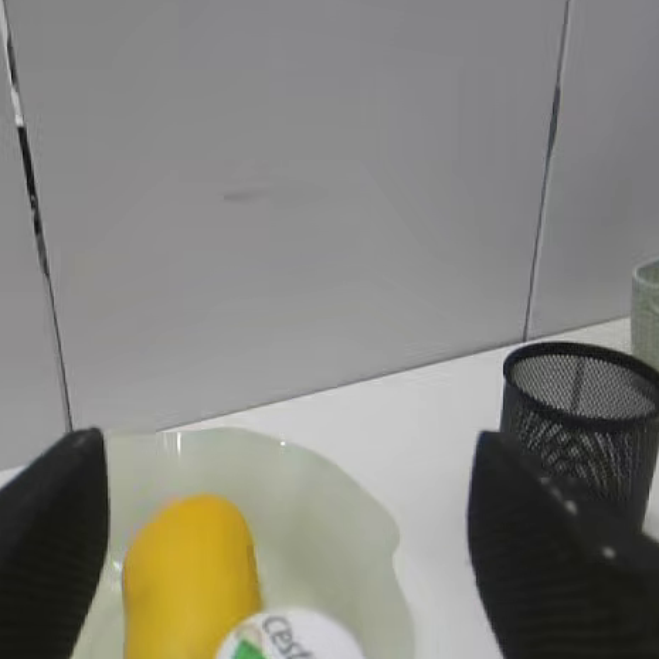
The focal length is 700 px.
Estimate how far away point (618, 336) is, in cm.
62.6
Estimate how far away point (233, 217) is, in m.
0.47
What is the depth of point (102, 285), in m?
0.45
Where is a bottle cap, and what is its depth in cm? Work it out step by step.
Location: (291, 639)
Edges: (230, 632), (349, 632)
Size in the image = 349 − 230 = 119 px
True size ≈ 2.4 cm
Distance = focal length × true size / size in the image = 700 × 2.4 / 119 = 14.1 cm
